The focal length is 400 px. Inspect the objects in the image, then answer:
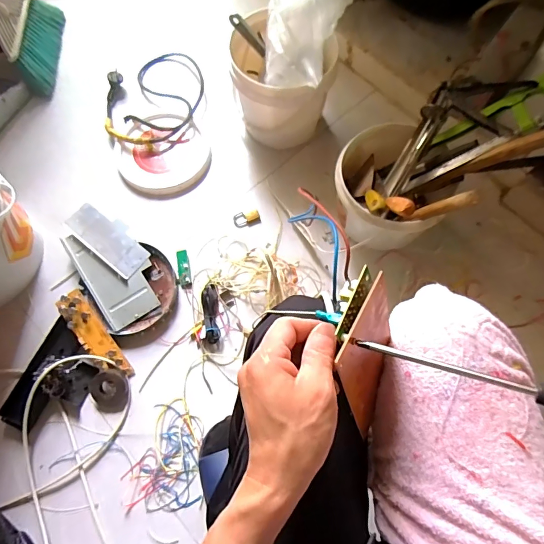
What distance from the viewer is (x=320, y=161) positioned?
3.127 feet

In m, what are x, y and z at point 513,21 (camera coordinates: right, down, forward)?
(0.425, -0.440, 0.711)

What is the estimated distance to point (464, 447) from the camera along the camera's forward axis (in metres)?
0.354

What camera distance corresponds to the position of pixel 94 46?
1.074 metres

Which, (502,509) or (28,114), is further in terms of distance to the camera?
(28,114)

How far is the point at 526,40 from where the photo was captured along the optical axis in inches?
28.47

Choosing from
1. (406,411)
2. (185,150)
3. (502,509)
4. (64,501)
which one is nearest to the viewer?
(502,509)

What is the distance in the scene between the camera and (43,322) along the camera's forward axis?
33.36 inches

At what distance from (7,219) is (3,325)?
0.230 m

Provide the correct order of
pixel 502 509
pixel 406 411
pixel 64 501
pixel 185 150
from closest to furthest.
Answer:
1. pixel 502 509
2. pixel 406 411
3. pixel 64 501
4. pixel 185 150

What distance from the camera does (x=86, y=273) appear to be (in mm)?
844

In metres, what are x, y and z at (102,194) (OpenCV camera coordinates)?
(-0.388, -0.177, 0.922)

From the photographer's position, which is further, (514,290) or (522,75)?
(514,290)

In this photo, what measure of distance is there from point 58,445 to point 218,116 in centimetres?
79.2

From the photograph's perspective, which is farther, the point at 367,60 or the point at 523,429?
the point at 367,60

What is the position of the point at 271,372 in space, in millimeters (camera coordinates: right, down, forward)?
(0, 72, 288)

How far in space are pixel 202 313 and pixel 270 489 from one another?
0.596 m

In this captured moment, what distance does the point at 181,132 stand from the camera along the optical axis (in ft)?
3.195

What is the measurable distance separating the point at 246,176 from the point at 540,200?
0.633 m

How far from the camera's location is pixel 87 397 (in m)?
0.788

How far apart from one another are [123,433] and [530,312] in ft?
2.772

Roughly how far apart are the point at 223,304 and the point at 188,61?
65.4cm

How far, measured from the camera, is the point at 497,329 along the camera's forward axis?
0.401 meters
